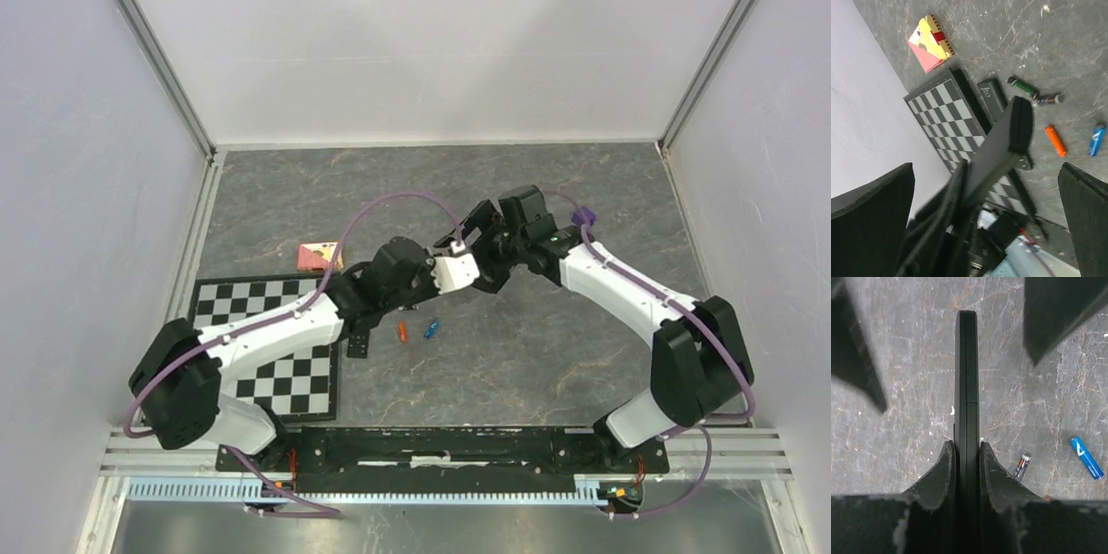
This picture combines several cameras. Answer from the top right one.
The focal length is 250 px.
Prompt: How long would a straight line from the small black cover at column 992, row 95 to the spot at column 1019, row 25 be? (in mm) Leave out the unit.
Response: 109

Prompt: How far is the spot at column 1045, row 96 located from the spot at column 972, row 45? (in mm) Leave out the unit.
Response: 126

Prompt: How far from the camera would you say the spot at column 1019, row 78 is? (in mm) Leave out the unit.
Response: 302

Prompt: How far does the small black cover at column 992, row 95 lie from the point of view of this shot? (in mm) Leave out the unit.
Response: 346

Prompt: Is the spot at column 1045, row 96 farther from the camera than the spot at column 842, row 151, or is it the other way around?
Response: spot at column 842, row 151

